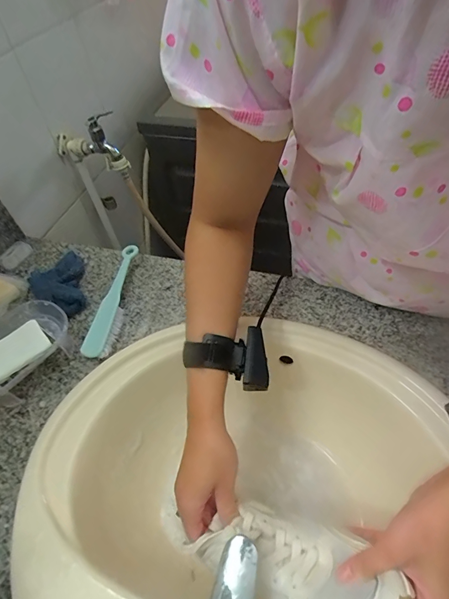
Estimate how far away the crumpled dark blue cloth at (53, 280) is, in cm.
59.7
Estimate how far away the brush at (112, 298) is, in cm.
57.0
